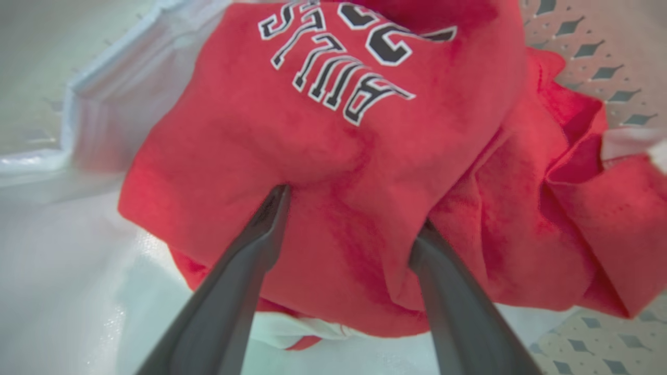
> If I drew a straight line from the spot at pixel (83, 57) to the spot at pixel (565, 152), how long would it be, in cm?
30.2
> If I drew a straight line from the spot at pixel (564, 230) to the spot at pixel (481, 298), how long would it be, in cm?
6.6
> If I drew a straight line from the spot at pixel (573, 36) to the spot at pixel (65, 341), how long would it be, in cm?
24.6
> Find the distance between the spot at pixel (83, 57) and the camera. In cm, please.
18.0
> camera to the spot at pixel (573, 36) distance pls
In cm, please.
10.3
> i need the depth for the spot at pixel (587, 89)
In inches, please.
4.5
